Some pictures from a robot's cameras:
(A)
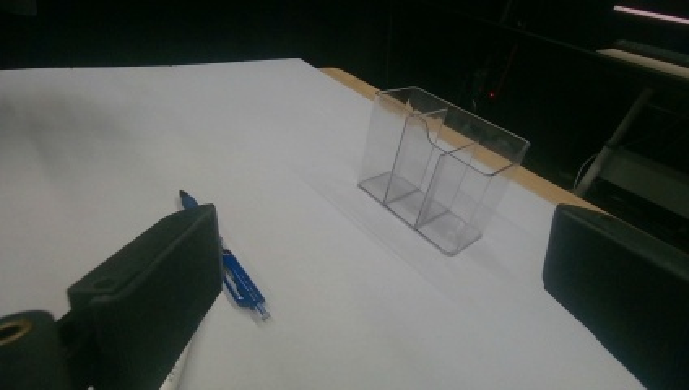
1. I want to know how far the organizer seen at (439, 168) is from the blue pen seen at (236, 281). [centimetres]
17.8
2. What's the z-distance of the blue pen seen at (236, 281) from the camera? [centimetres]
24.4
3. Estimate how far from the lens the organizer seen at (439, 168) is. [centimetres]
28.7
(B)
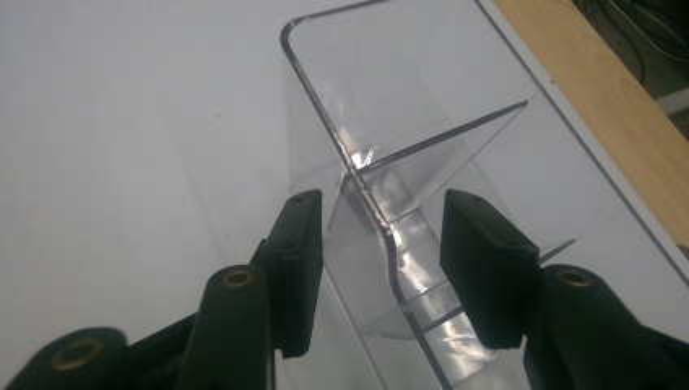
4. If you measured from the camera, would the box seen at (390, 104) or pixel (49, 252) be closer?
pixel (49, 252)
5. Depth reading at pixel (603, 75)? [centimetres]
28.4
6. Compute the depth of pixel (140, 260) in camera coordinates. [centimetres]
16.2
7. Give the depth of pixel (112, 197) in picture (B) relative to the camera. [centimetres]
17.0
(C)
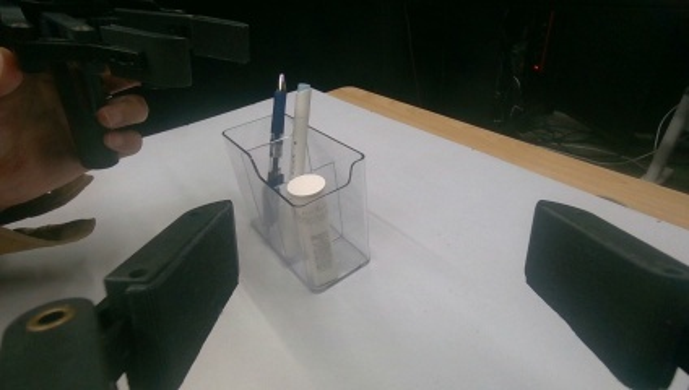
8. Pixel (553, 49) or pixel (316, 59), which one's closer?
pixel (316, 59)
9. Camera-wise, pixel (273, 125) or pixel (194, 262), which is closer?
pixel (194, 262)
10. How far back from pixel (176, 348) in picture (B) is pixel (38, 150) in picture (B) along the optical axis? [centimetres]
11.1
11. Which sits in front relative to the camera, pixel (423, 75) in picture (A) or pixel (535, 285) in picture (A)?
pixel (535, 285) in picture (A)
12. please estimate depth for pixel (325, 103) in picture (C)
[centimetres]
65.1
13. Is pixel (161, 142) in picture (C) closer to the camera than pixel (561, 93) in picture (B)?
No
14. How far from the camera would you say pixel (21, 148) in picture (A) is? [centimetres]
33.2
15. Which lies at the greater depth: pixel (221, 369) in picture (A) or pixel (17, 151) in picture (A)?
pixel (17, 151) in picture (A)
